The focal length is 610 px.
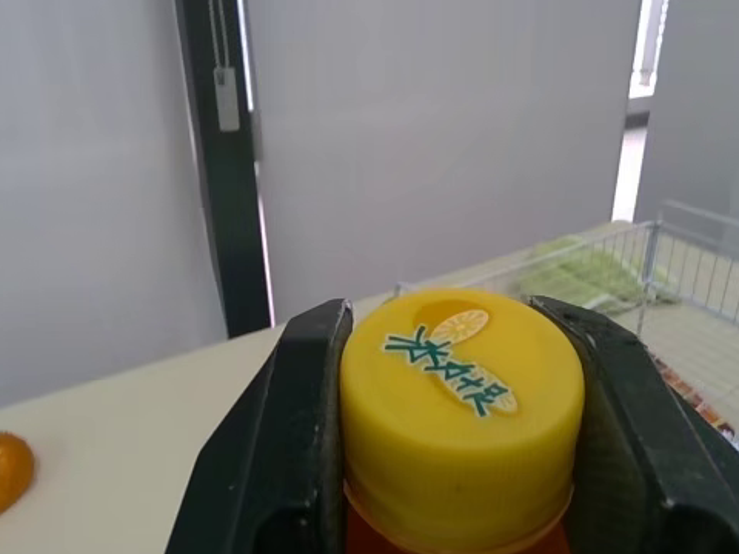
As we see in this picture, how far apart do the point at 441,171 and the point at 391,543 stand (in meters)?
0.92

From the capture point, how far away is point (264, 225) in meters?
0.86

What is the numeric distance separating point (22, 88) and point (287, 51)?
30.8 centimetres

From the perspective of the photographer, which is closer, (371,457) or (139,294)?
(371,457)

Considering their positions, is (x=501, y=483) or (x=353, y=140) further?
(x=353, y=140)

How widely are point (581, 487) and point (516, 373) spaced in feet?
0.05

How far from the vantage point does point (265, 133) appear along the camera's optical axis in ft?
2.64

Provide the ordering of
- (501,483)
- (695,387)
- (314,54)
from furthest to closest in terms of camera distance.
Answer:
1. (314,54)
2. (695,387)
3. (501,483)

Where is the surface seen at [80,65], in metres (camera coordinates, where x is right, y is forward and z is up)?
(-0.327, 0.683, 0.240)

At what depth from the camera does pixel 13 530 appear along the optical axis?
504 mm

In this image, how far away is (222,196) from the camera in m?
0.82

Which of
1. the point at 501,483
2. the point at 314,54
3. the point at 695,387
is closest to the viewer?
the point at 501,483

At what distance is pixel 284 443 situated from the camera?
62 mm

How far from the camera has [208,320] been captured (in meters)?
0.89

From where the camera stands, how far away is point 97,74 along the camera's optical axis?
0.70m

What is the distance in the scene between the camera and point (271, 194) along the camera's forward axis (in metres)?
0.85

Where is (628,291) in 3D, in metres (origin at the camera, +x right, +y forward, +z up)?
(0.323, 0.739, -0.018)

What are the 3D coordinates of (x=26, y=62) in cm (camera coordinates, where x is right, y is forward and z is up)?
(-37.2, 65.4, 23.3)

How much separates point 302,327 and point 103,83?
726 millimetres

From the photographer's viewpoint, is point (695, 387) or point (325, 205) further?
point (325, 205)

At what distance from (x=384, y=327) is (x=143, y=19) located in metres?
0.74

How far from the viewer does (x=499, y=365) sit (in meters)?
0.08

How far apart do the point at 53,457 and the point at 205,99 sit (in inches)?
17.14
